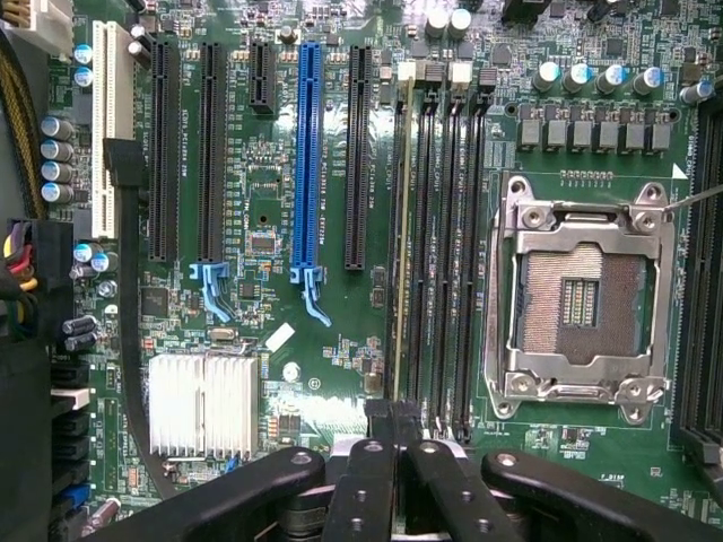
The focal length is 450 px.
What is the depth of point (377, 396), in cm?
19.5
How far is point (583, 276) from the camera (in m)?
0.187
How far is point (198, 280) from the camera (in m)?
0.195
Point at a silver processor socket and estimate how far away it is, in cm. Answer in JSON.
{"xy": [582, 298], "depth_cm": 18.8}
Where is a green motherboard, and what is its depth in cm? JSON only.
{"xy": [281, 204], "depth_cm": 19.2}
